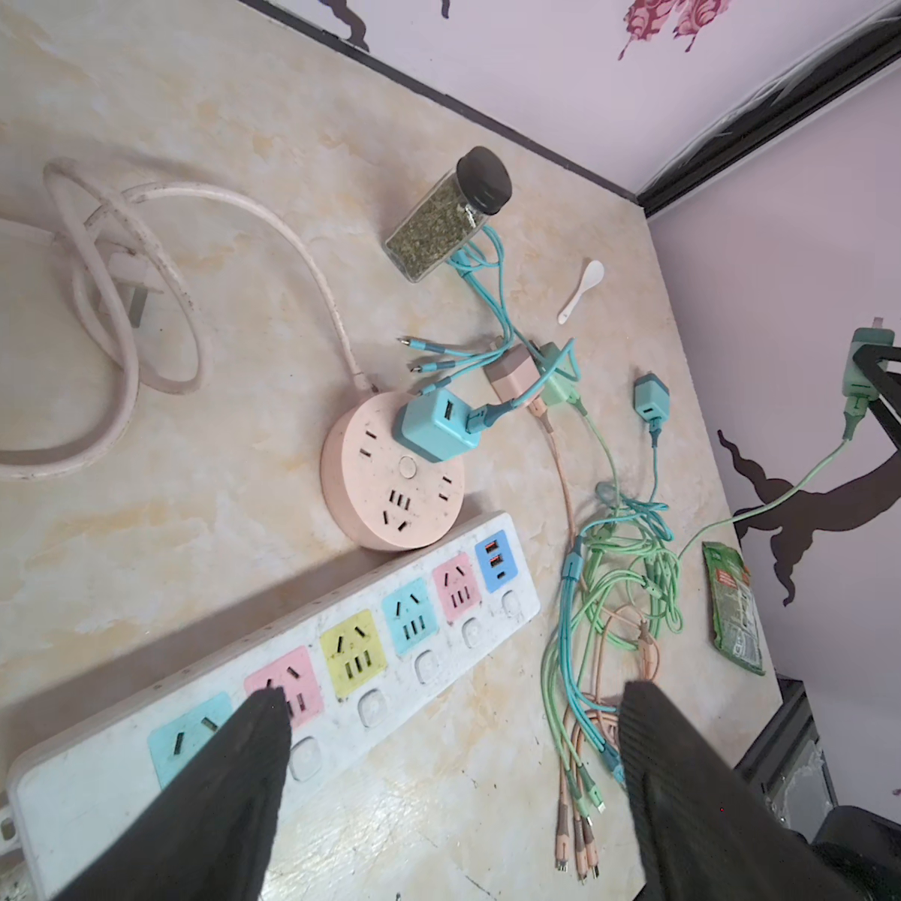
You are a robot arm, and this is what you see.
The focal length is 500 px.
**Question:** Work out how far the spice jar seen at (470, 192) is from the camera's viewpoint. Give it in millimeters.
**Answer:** Roughly 349mm from the viewpoint.

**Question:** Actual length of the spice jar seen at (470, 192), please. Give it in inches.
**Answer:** About 4.3in.

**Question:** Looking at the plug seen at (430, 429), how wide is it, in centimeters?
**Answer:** 5.1cm

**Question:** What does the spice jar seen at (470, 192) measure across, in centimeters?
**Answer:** Approximately 4.2cm.

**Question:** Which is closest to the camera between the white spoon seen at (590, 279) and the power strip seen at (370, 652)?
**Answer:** It's the power strip.

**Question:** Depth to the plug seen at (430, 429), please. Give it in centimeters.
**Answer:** Depth: 31.3cm.

